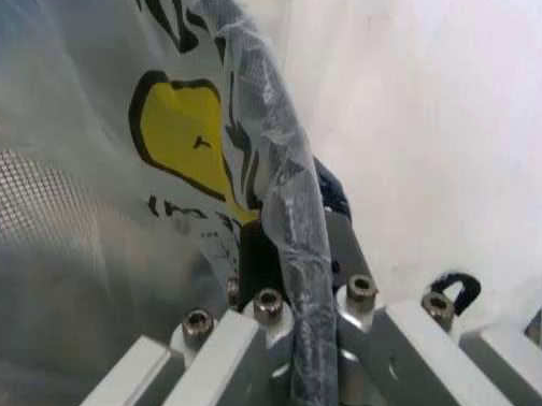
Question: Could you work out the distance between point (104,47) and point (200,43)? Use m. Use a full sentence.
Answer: The 3D distance between point (104,47) and point (200,43) comes to 0.050 meters.

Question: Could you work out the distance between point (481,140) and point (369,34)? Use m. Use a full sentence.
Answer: The 3D distance between point (481,140) and point (369,34) comes to 0.145 meters.

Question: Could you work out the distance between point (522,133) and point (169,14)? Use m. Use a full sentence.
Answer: The 3D distance between point (522,133) and point (169,14) comes to 0.380 meters.

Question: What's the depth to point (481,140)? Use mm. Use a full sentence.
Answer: The camera sees point (481,140) at a depth of 369 millimeters.

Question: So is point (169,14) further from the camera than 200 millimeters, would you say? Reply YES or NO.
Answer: NO

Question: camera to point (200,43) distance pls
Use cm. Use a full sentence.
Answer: The estimated depth of point (200,43) from the camera is 11.1 centimeters.

